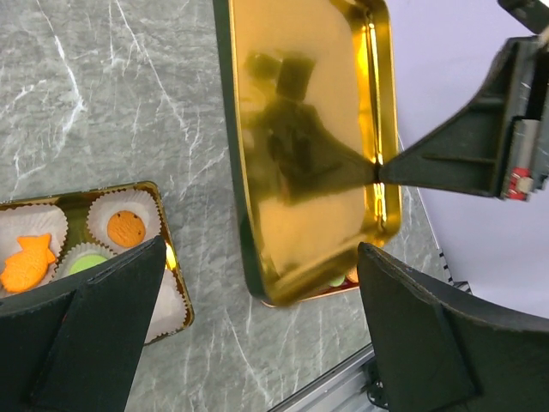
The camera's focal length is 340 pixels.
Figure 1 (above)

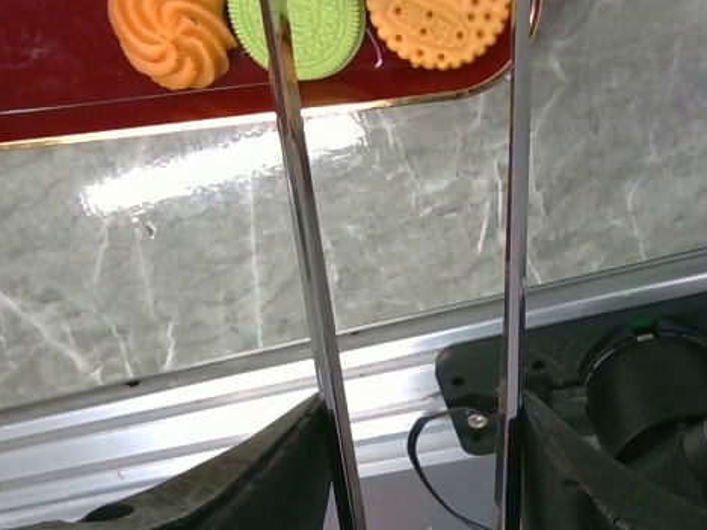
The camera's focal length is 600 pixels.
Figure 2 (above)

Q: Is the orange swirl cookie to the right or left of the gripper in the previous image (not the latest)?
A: left
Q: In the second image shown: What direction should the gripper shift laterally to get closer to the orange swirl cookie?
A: left
